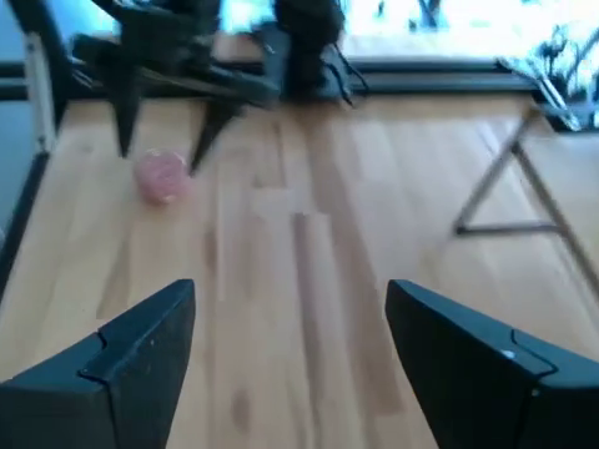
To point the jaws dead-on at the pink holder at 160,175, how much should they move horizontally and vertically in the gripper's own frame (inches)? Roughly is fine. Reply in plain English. The alignment correction needed for the pink holder at 160,175 in the gripper frame is 5 in left and 2 in down.
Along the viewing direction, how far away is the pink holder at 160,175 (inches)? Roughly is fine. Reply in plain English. The picture puts the pink holder at 160,175 at a depth of 19 in.
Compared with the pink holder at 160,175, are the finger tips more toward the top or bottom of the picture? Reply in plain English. The finger tips are closer to the bottom edge than the pink holder at 160,175.
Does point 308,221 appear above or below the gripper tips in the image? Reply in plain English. Point 308,221 appears above the gripper tips in the image.
